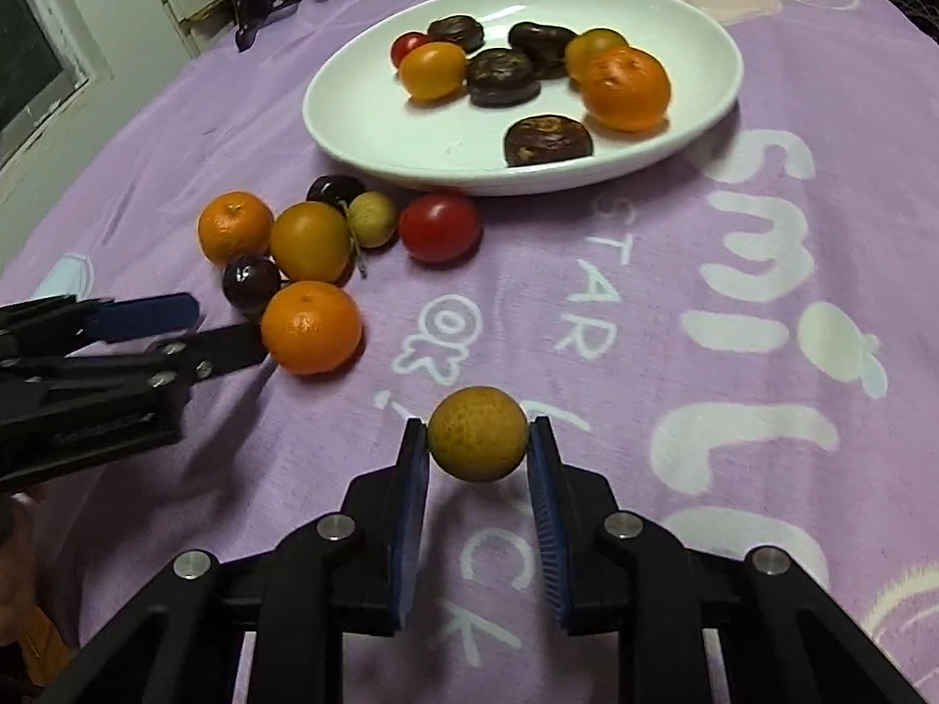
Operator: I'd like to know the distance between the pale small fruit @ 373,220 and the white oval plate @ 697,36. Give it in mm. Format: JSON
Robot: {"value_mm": 226}
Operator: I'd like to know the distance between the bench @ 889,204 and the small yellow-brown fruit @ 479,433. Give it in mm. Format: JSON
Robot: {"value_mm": 222}
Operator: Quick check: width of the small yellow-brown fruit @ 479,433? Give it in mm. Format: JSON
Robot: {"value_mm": 24}
